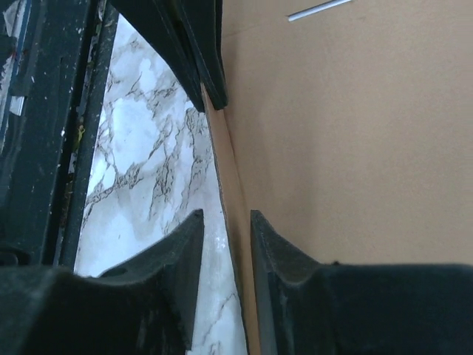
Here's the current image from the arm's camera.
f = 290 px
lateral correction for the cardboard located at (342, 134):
right
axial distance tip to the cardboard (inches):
2
